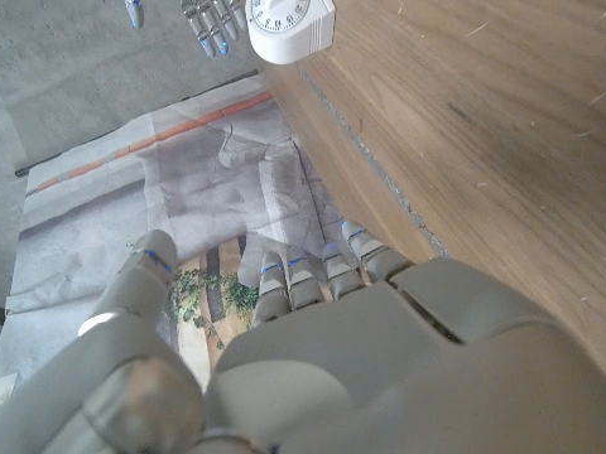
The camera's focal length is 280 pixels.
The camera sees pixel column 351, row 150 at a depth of 17.4 inches.
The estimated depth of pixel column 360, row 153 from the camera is 16.4 inches.
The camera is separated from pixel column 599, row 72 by 4.8 inches.
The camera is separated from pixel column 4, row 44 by 25.6 inches.
